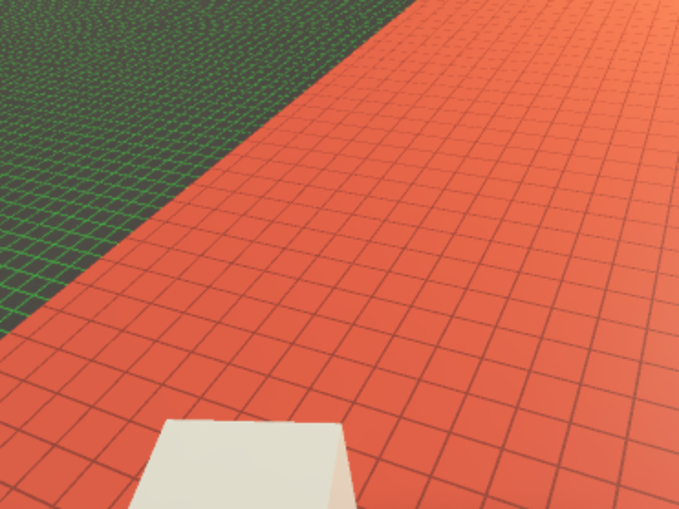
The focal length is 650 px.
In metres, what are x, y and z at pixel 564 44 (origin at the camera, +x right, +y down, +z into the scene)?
(0.167, -0.154, 0.468)

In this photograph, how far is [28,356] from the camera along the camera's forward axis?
0.266 meters

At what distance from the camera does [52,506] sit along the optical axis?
0.209 meters

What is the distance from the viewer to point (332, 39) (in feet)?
8.108

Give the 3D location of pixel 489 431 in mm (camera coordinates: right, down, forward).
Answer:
(50, 58, 209)

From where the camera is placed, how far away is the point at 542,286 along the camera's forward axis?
26.2 cm

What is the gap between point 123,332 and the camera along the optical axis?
0.271m

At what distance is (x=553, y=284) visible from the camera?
26.2cm

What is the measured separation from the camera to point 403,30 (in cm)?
52.9

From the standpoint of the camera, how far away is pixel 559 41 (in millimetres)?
475

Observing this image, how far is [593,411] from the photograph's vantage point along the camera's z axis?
21.0 cm
